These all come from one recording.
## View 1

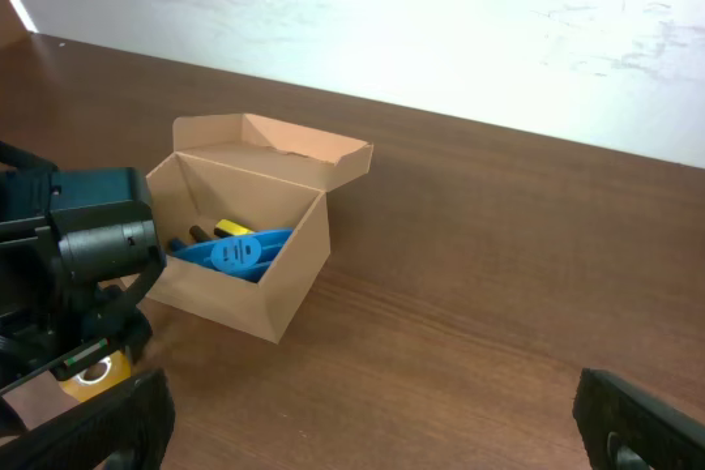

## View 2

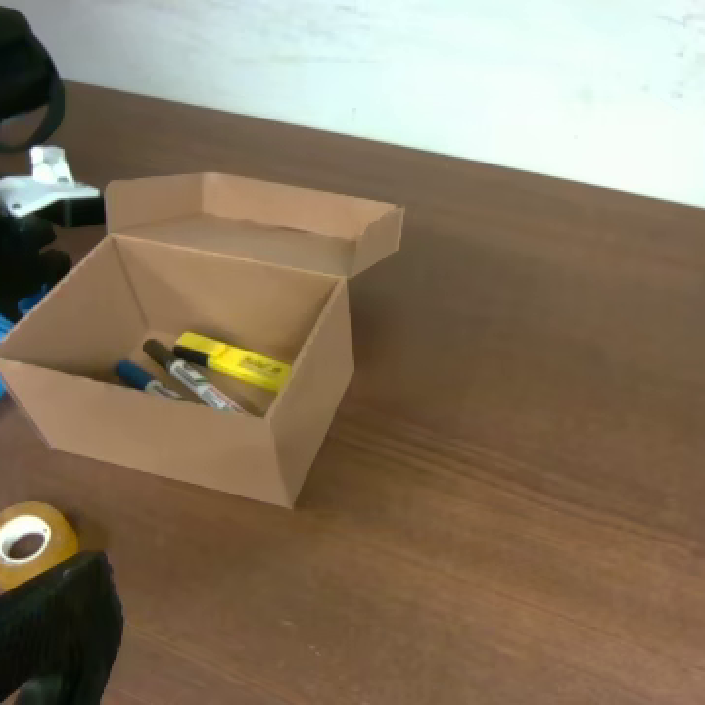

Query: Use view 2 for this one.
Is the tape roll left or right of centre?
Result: left
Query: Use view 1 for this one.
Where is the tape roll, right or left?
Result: left
